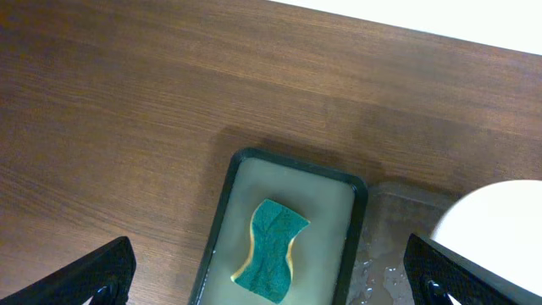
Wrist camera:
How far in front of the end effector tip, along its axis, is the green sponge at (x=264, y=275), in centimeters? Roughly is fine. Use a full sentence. Measured along the approach axis, the fingertips are short of the green sponge at (x=264, y=275) by 17 centimeters.
